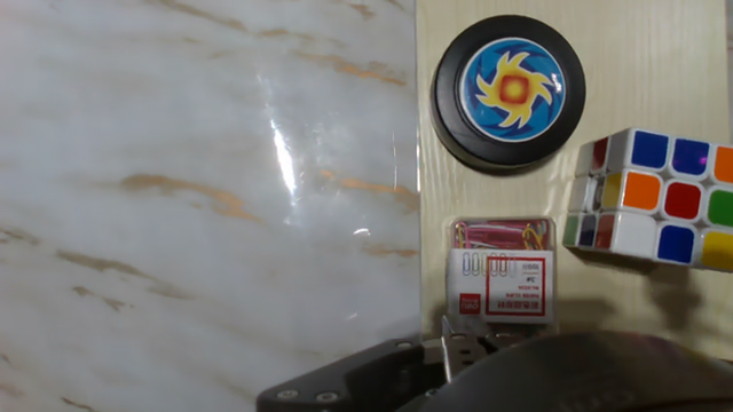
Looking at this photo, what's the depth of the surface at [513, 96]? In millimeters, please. 247
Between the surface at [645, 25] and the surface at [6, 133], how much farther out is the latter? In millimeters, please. 122
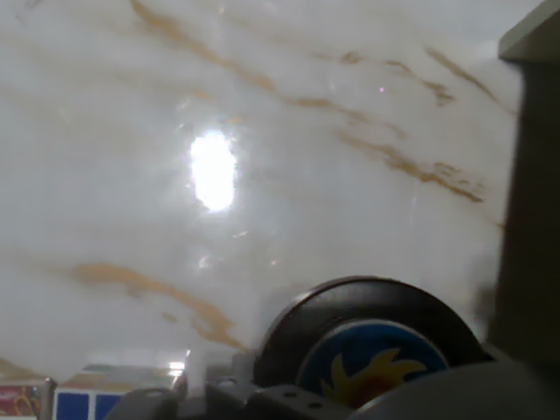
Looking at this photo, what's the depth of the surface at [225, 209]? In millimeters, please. 343
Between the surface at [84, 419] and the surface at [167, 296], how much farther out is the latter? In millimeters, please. 61
